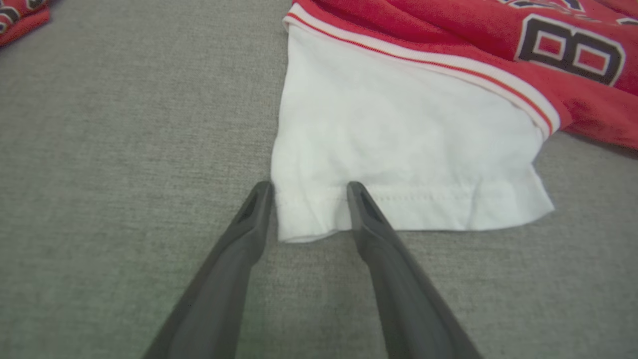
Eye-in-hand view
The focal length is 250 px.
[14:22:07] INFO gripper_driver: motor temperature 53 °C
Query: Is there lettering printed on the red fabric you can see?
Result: Yes, there are dark characters with pale outlines on the red fabric.
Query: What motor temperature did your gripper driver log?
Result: The gripper driver logged a motor temperature of 53 °C.
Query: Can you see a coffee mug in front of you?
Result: No, there's no mug.
Query: Estimate depth: the point at (x=173, y=92).
Result: 122mm
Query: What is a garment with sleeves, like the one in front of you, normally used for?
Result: Wearing on the upper body.
Query: If you measured straight from the point at (x=517, y=242) to the white sleeve @ (x=398, y=125) with a ruler, what would you get?
Result: 75mm
